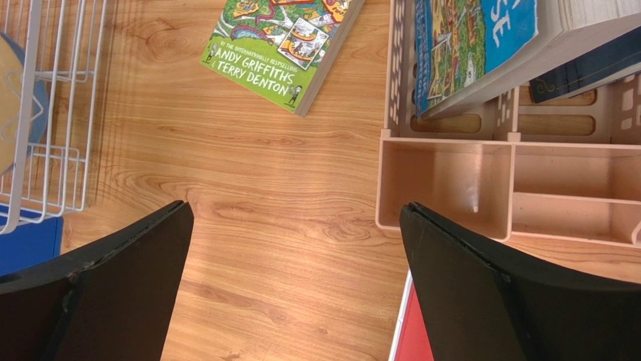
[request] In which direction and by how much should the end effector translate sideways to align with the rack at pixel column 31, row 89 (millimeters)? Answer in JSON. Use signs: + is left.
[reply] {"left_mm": 271}
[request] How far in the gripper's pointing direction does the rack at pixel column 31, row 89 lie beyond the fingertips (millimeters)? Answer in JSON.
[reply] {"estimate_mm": 213}
